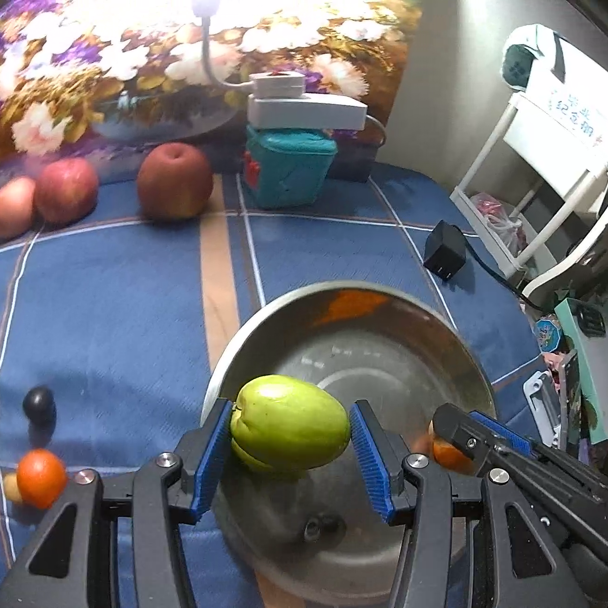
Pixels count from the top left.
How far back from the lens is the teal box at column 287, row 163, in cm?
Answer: 23.4 cm
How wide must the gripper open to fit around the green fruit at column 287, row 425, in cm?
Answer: 4.6 cm
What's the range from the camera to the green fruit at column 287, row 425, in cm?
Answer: 9.7 cm
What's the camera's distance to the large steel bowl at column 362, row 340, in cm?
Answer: 22.6 cm
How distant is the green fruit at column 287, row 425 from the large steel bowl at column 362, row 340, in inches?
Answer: 5.7 in
